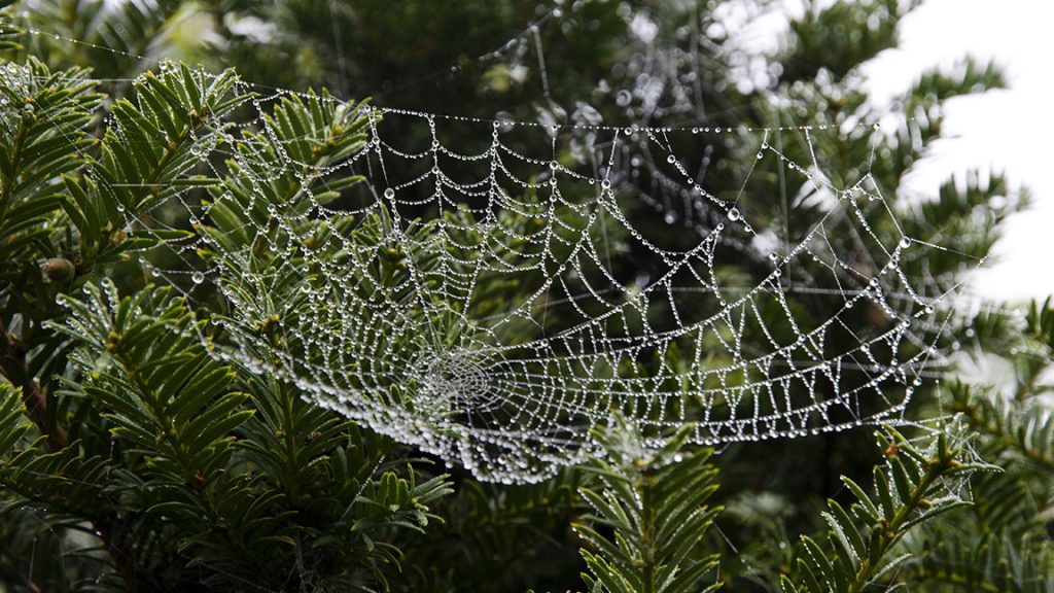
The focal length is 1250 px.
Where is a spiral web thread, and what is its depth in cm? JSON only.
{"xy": [558, 293], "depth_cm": 40.6}
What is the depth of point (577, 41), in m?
0.465
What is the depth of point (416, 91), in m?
0.449
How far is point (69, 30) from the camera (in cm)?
43.5
